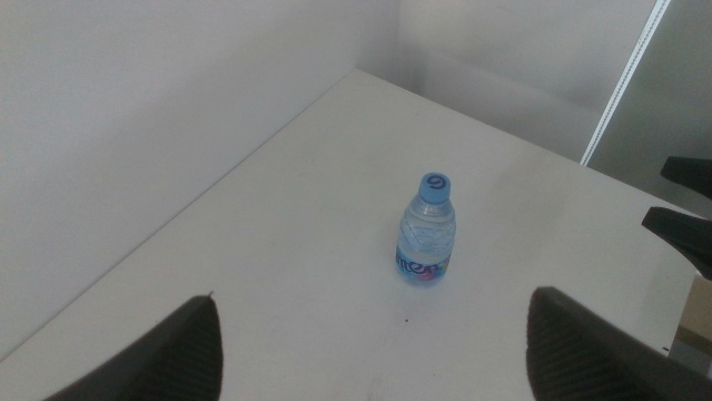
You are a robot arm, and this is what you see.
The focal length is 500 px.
Camera distance of the bottle at (426, 232)?
(a) 112 cm (b) 54 cm
-> b
Which one's nearer, the spot at (80, 201) or the spot at (423, 167)?
(a) the spot at (80, 201) (b) the spot at (423, 167)
-> a
Find the distance between the spot at (118, 357) and the camera.
(a) 9 cm (b) 30 cm (c) 16 cm
-> a
Can you measure the bottle at (426, 232) to the spot at (118, 357)?
(a) 47 cm (b) 25 cm
-> a
Quick one: depth of the spot at (170, 344)?
(a) 9 cm (b) 6 cm
-> a
how far away is the spot at (437, 299) from the camera in this shot
(a) 61 cm (b) 110 cm (c) 34 cm (d) 197 cm
-> a
What distance separates the spot at (80, 201) from the spot at (339, 355)?
(a) 33 cm (b) 19 cm (c) 58 cm (d) 101 cm
-> a
